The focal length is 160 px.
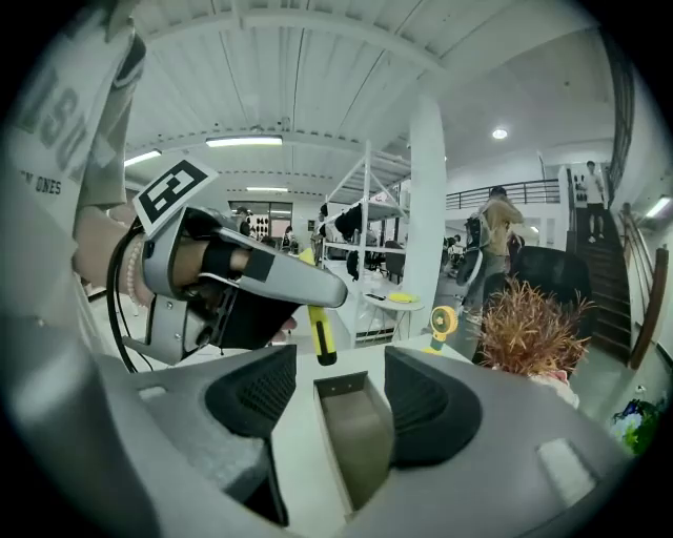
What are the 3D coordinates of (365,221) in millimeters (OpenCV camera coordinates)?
(242, -402, 1299)

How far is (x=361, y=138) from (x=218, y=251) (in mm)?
3095

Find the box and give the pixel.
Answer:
(359, 430)

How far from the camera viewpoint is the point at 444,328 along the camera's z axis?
36.3cm

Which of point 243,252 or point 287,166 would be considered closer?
point 243,252

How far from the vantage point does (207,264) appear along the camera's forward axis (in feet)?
0.35

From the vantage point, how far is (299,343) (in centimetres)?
165.9

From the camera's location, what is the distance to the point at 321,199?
533.4 cm

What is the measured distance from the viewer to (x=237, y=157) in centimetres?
273.0

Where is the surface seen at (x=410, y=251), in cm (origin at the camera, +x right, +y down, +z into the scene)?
(67.3, -15.7, 137.1)

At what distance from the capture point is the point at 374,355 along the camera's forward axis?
0.41 meters

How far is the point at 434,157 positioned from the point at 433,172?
160mm

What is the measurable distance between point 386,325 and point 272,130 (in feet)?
10.93

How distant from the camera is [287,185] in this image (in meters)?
4.64

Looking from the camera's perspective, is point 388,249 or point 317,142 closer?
point 388,249

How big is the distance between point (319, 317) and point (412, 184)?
159.3 cm

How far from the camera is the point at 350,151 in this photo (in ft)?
7.94

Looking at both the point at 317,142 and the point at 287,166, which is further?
the point at 287,166
